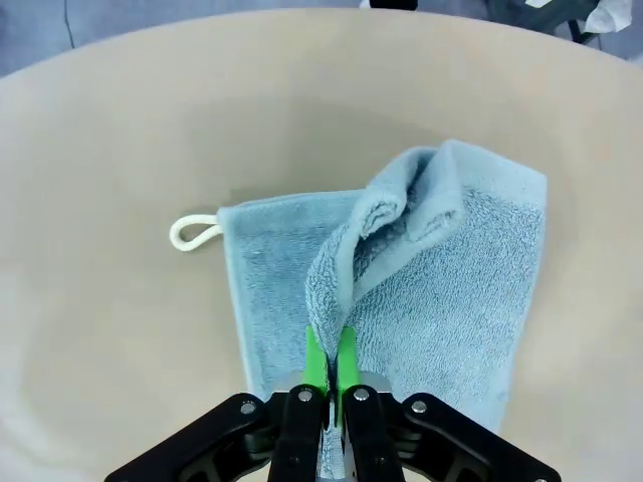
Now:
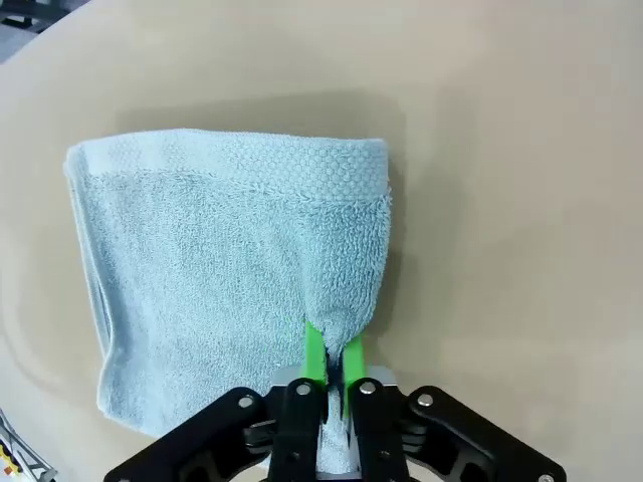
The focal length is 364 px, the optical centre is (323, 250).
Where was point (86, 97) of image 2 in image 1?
[188, 118]
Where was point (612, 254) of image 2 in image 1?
[605, 234]
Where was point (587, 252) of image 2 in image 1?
[594, 235]
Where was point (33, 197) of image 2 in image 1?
[75, 232]
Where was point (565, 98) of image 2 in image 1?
[579, 149]
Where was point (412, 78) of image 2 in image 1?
[507, 137]
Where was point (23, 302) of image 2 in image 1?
[35, 366]
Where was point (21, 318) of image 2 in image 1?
[27, 386]
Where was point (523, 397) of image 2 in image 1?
[570, 333]
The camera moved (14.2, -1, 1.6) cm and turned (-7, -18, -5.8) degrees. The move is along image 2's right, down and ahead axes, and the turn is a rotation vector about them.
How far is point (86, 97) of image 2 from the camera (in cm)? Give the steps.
Same point in image 1: (188, 118)
Lens distortion: too large to triangulate
Depth by eye: about 18.2 cm
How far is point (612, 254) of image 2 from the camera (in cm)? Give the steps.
Same point in image 1: (605, 234)
Lens distortion: too large to triangulate
Depth by eye: about 11.8 cm
